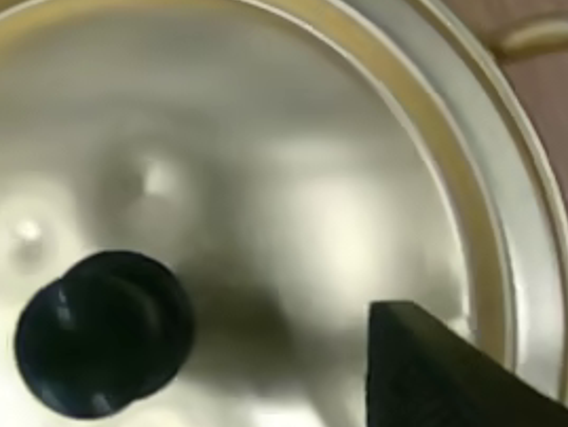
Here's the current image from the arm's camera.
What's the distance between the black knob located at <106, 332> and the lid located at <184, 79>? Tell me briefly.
Estimated: 5.8 cm.
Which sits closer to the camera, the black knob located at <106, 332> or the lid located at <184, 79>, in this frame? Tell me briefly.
Closer: the black knob
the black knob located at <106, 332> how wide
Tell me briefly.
Approximately 3.2 cm.
